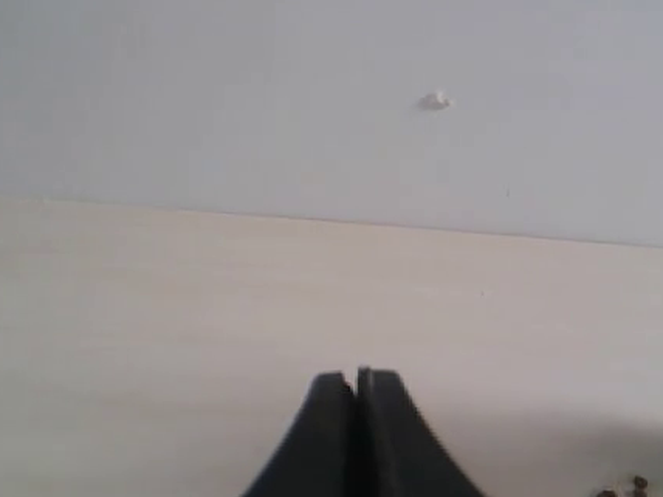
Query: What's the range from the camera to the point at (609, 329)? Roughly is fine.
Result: Roughly 61 cm.
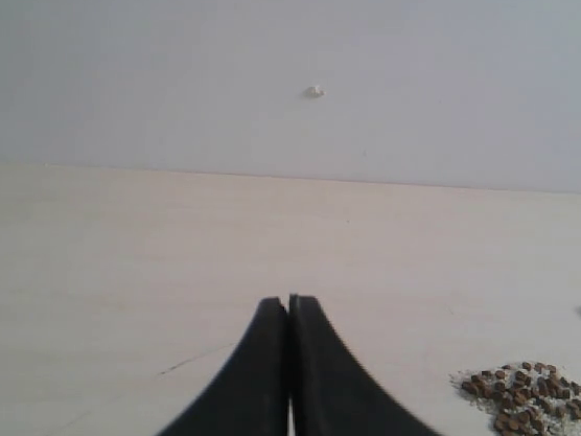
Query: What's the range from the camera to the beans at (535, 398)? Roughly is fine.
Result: Roughly 41 cm.
